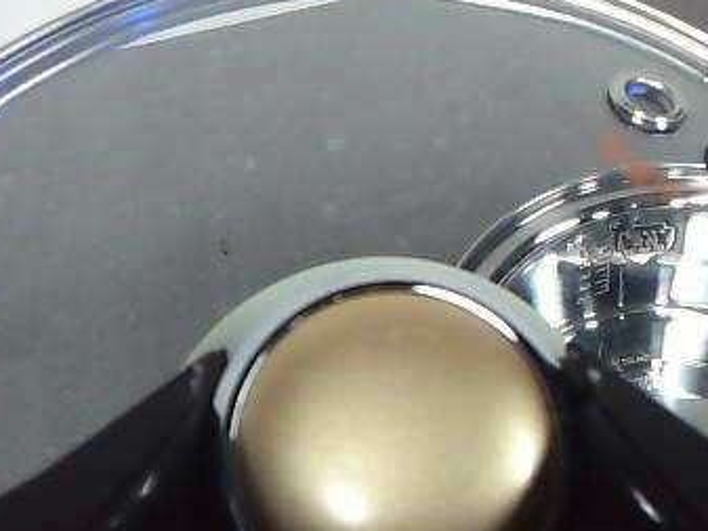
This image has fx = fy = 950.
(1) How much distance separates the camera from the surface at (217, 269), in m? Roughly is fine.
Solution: 0.57 m.
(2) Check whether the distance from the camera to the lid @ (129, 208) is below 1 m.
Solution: Yes.
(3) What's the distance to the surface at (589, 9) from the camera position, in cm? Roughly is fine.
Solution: 19 cm.
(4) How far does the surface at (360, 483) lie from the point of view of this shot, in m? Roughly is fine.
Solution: 0.10 m.
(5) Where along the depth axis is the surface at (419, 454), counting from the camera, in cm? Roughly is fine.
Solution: 11 cm.
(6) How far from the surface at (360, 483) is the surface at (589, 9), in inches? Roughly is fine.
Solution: 5 in.
